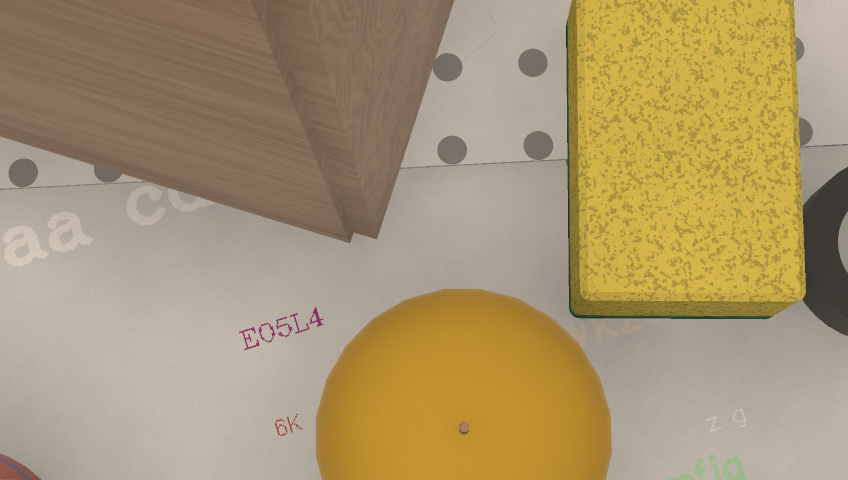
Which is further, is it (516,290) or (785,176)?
(516,290)

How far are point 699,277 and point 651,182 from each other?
1.12 inches

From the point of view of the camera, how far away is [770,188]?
379 mm

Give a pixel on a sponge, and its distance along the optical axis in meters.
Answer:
(683,159), 0.381 meters

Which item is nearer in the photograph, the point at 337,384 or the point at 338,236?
the point at 337,384

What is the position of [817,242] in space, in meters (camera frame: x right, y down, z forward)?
(0.111, 0.001, 0.399)

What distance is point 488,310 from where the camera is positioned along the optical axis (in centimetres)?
35.7

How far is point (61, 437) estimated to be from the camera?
41.3 cm

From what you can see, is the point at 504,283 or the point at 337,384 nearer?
the point at 337,384

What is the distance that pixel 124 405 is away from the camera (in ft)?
1.36

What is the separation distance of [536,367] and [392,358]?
3.6 cm

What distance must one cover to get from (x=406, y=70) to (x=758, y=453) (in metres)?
0.15

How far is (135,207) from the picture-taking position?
1.394 ft

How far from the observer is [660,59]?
1.268 ft

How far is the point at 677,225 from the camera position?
37.8 centimetres

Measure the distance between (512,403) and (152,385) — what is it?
0.410 ft

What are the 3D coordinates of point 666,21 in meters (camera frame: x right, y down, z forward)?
(0.067, -0.060, 0.388)

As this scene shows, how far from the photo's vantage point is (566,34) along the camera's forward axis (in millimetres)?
427
